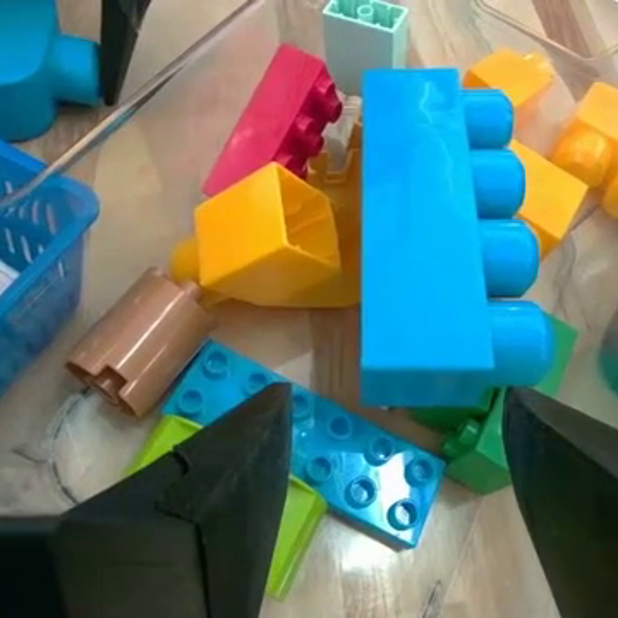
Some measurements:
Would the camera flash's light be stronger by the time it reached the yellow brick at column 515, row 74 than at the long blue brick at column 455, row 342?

no

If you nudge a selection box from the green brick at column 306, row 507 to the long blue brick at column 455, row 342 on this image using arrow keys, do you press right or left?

right

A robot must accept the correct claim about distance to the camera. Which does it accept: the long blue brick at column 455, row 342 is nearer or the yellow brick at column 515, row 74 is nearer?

the long blue brick is nearer

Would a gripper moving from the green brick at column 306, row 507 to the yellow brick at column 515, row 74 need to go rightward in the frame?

yes

